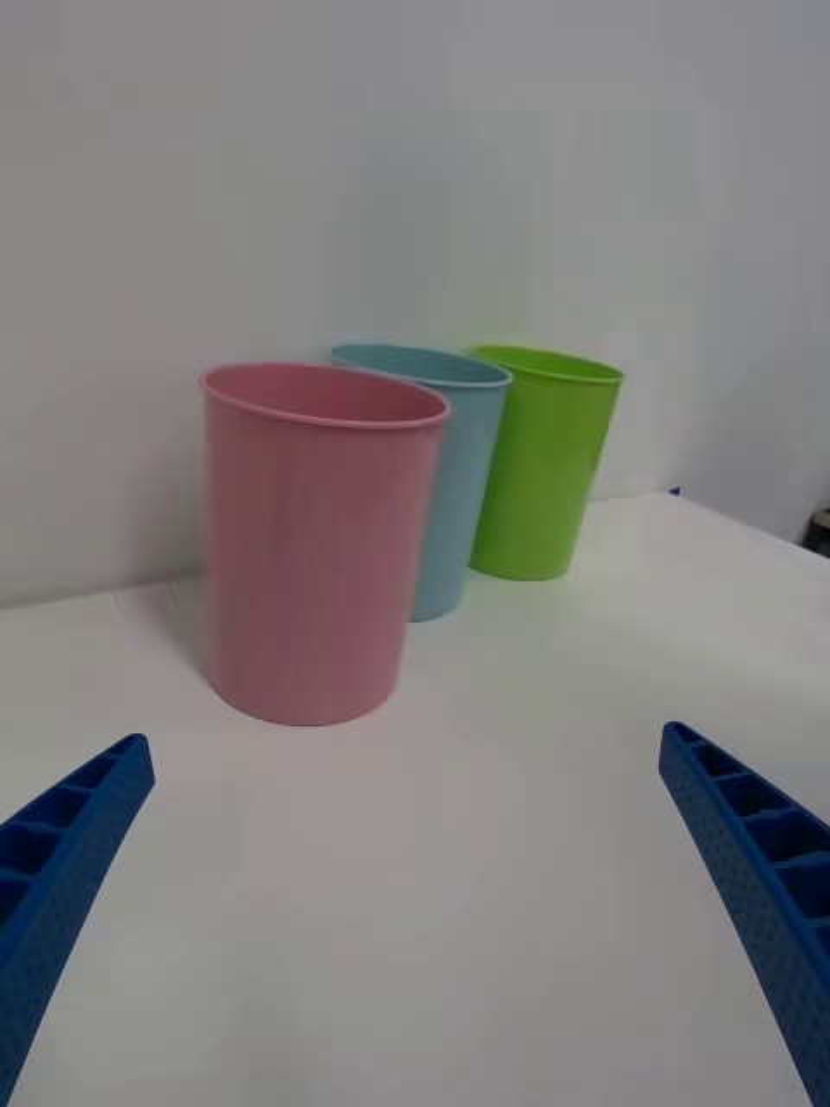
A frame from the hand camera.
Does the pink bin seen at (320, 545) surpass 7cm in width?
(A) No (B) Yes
(B) Yes
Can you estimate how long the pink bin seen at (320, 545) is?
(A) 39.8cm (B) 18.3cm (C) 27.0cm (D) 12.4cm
(C) 27.0cm
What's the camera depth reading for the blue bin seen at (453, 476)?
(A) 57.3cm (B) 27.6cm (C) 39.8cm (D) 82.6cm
(A) 57.3cm
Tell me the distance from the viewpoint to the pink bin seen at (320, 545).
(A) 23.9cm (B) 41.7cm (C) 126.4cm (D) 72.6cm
(B) 41.7cm
